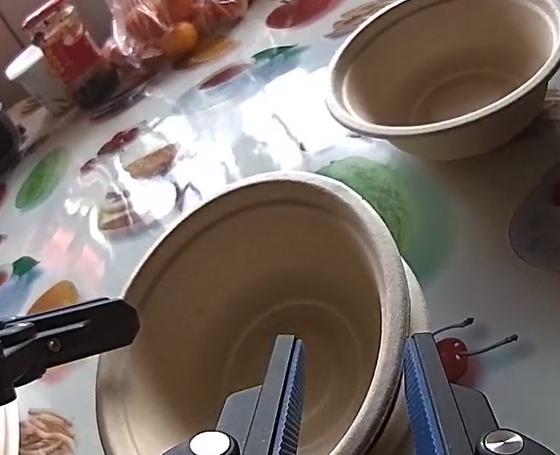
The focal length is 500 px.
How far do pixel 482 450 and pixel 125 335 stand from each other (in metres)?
0.144

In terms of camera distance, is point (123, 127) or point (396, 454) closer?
point (396, 454)

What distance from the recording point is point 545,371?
0.155 m

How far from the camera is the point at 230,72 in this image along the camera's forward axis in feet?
1.437

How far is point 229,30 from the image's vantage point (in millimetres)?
518

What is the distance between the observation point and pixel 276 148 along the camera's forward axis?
1.070 ft

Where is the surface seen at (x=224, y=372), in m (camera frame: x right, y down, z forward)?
(-0.025, 0.062, 0.206)

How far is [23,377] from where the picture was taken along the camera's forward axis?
140 mm

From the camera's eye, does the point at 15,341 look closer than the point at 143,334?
Yes

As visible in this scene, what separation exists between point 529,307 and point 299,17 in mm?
381

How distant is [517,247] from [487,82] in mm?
114

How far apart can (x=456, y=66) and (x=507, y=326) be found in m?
0.166

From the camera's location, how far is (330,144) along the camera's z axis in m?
0.302

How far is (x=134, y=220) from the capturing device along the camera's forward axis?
34.8 centimetres

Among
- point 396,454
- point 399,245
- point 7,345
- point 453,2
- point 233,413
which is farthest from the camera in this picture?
point 453,2

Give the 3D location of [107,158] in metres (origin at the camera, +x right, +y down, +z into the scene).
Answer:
(-0.161, -0.063, 0.437)

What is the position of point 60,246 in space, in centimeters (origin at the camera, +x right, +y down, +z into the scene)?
(-18.0, 1.6, 37.6)

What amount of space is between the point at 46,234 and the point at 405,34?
1.095 feet

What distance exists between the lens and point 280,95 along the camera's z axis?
14.55 inches

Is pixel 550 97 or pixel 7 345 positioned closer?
pixel 7 345

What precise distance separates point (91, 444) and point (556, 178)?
27.3 cm

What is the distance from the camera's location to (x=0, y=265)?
0.415 m

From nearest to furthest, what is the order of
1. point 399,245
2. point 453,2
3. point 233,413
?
point 233,413
point 399,245
point 453,2
